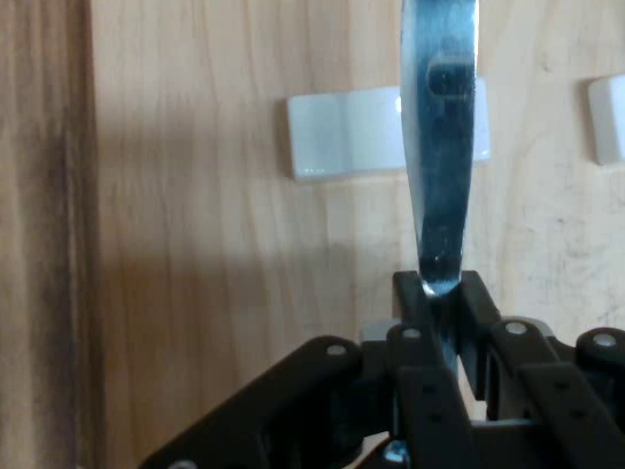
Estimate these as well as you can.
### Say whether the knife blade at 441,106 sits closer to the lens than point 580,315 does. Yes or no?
yes

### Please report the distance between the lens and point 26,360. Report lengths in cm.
16.7 cm

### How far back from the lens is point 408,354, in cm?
14.1 cm

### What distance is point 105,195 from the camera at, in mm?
277 mm

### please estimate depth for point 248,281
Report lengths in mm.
272 mm

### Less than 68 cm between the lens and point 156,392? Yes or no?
yes

